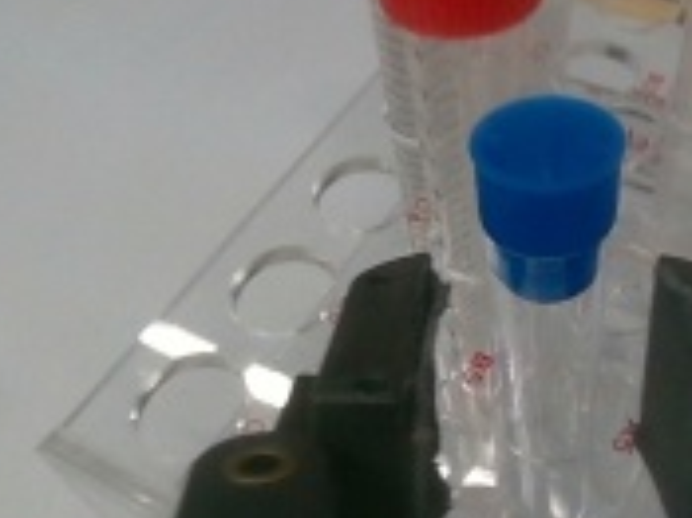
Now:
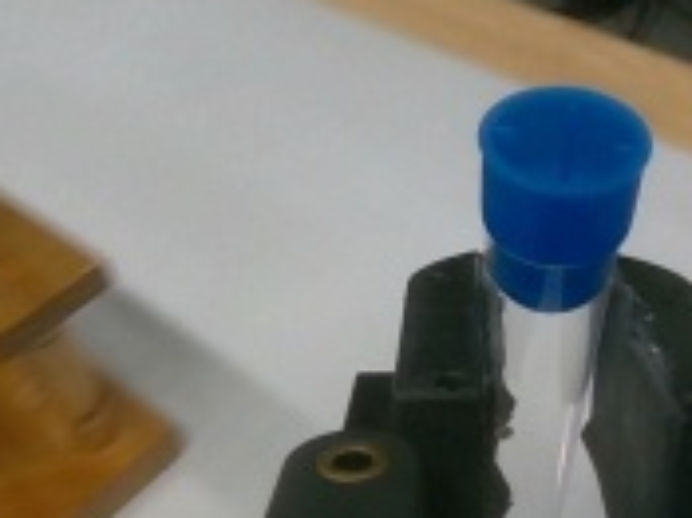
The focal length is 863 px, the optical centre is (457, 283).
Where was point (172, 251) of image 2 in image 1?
out of view
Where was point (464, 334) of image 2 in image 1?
on the gripper
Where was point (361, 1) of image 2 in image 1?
out of view
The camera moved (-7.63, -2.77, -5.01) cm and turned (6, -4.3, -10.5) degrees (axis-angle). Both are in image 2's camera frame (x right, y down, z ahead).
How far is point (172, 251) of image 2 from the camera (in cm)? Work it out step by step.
In image 1: out of view, so can't triangulate
Estimated depth ≈ 34.3 cm
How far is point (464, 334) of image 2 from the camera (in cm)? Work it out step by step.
In image 1: it moves with the camera, so can't triangulate
Estimated depth ≈ 8.3 cm
